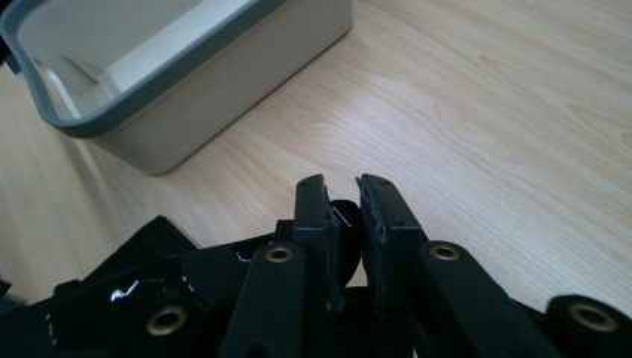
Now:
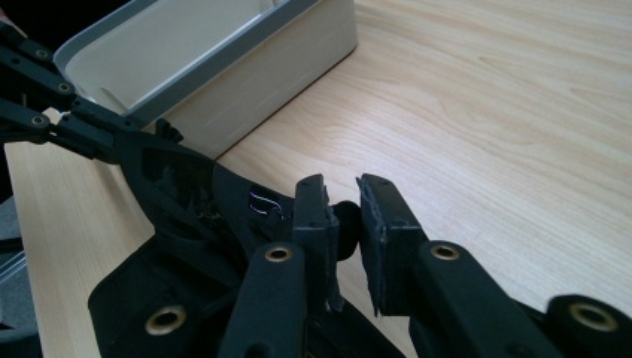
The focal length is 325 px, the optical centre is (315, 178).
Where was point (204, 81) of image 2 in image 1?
[184, 75]
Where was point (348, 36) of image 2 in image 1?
[343, 18]
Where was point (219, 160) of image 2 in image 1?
[201, 150]
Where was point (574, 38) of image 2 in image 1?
[579, 44]
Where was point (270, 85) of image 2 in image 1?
[256, 74]
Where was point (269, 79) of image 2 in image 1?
[255, 68]
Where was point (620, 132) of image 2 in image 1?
[608, 158]
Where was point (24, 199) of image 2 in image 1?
out of view
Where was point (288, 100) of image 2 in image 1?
[275, 87]
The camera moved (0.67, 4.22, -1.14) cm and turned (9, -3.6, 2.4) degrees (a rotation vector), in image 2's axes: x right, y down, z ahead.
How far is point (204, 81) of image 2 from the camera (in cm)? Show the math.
Match in image 1: (184, 75)
Lens distortion: small
Without the rotation = (184, 75) rotated by (-9, 3.6, -2.4) degrees = (208, 135)
Shift in y = 135 - 81 = 54 px
Pixels from centre = 135 - 178 = -43 px
Depth = (focal length × move down - pixels from centre × move ahead) / shift = (325 × 4.22 - (-43) × (-1.14)) / 54 = (1371.5 - 49.02) / 54 = 1322.48 / 54 = 24.5 cm
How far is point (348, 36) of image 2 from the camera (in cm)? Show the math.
Match in image 1: (343, 18)
Lens distortion: small
Without the rotation = (343, 18) rotated by (-9, 3.6, -2.4) degrees = (356, 75)
Shift in y = 75 - 36 = 39 px
Pixels from centre = 75 - 178 = -103 px
Depth = (focal length × move down - pixels from centre × move ahead) / shift = (325 × 4.22 - (-103) × (-1.14)) / 39 = (1371.5 - 117.42) / 39 = 1254.08 / 39 = 32.2 cm
